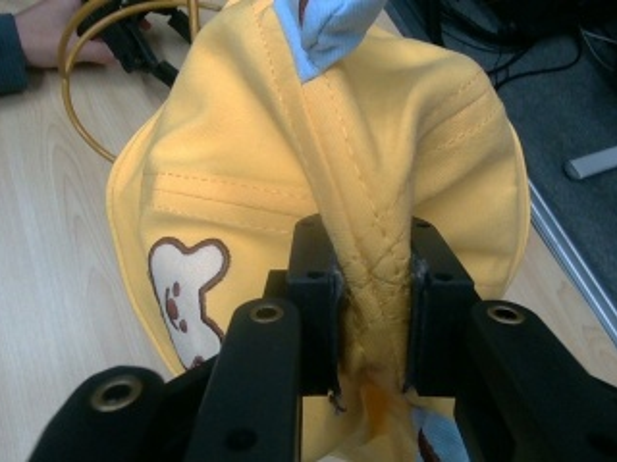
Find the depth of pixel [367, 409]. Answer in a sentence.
From where the picture was taken, pixel [367, 409] is about 3.8 in away.
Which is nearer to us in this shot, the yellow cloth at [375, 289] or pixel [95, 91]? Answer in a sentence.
In the comparison between the yellow cloth at [375, 289] and pixel [95, 91], the closer to the camera is the yellow cloth at [375, 289].
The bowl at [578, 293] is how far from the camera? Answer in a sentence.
I'd need a view that shows the bowl, and this one doesn't.
